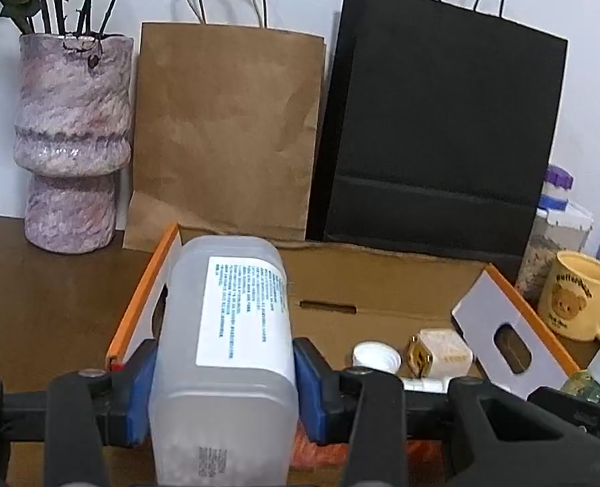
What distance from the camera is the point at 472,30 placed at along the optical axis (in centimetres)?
47.0

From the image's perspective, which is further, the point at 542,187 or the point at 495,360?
the point at 542,187

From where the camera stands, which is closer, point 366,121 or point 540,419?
point 540,419

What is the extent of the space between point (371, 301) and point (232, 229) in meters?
0.172

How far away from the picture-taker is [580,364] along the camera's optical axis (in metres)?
0.479

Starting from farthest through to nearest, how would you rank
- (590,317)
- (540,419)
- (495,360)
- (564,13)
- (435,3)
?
(564,13)
(590,317)
(435,3)
(495,360)
(540,419)

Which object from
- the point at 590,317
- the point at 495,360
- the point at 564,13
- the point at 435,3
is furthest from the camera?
the point at 564,13

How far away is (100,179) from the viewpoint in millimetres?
510

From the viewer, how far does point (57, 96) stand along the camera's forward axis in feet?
1.415

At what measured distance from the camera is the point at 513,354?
1.341ft

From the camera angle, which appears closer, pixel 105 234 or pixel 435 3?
pixel 435 3

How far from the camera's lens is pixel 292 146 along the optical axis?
53.7cm

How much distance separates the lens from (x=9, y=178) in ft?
1.895

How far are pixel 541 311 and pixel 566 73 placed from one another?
0.330m

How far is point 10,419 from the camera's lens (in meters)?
0.084

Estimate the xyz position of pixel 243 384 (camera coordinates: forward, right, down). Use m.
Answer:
(0.119, -0.013, 0.034)

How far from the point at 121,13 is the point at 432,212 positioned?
426mm

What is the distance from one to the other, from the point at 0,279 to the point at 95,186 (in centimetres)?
14.4

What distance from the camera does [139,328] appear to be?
31.3 cm

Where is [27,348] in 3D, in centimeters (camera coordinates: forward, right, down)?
(35.2, -21.5, 8.6)

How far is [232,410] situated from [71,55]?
1.397ft

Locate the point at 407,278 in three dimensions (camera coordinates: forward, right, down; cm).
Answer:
(50.2, 11.0, 3.5)

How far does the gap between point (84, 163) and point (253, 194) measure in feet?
0.607
